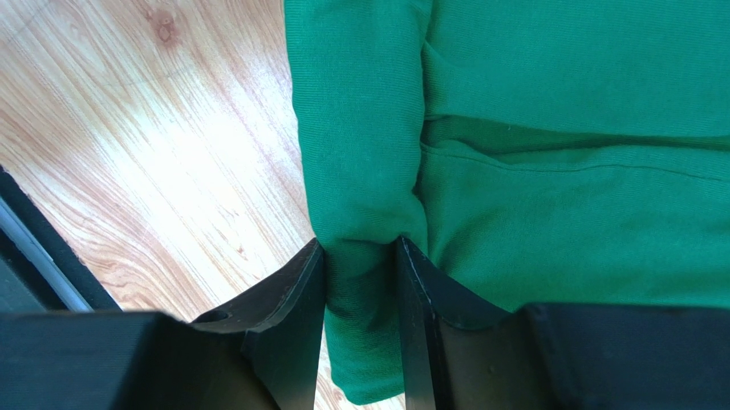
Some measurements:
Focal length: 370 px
Operator: How deep is the green cloth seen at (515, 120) relative to the fingertips, in the gripper's pointing direction, in millimeters? A rough figure will do.
Robot: Something like 25 mm.
Operator: How far do I need to slide sideways to line up with the green cloth, in millimeters? A rough figure will do.
Robot: From here, 56 mm right.
